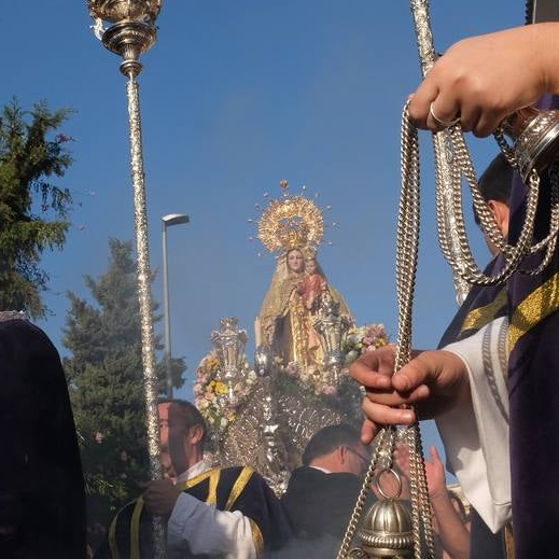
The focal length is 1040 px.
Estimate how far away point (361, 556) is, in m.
1.22
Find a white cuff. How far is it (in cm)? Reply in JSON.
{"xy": [480, 429], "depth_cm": 126.0}
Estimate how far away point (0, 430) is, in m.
1.65
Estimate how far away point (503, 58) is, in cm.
106.7
